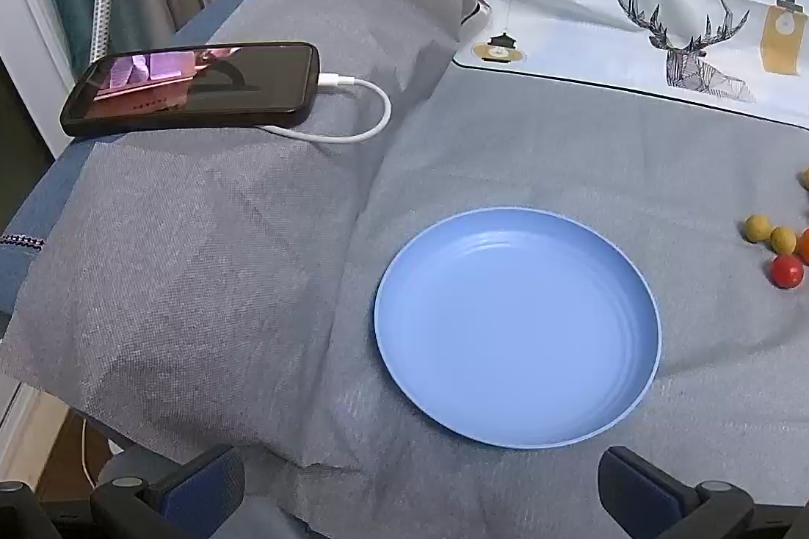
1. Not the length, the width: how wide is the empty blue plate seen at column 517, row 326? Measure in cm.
Probably around 19.7 cm.
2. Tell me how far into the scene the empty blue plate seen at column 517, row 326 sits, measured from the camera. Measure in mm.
379 mm from the camera.
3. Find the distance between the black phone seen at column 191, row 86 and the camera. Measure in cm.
Depth: 28.4 cm.
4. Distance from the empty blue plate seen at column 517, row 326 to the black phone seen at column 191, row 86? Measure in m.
About 0.267 m.
